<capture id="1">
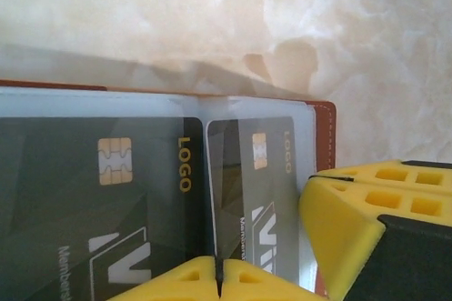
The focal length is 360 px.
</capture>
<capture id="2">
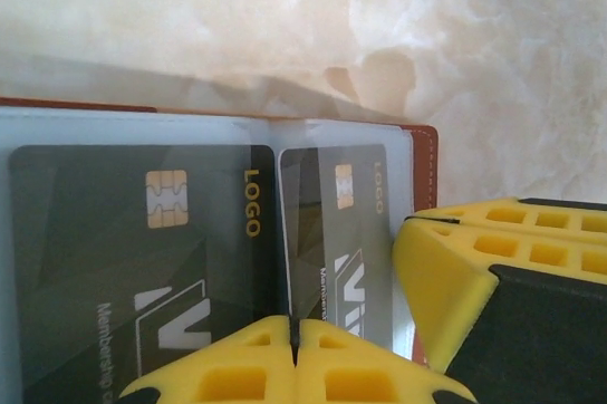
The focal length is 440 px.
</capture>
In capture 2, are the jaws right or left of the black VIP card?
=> right
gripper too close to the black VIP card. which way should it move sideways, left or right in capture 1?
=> right
